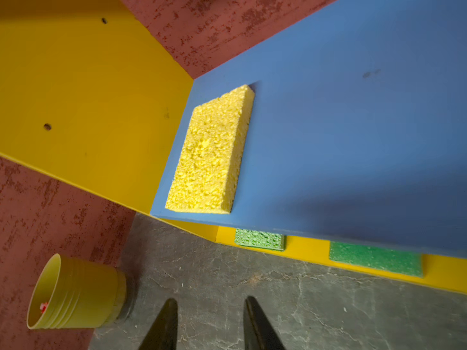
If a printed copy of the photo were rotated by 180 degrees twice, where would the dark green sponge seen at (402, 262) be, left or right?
right
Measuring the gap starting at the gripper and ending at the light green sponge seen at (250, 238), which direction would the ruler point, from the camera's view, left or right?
right
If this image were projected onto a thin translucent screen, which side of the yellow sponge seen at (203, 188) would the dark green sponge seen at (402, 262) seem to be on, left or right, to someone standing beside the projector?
right
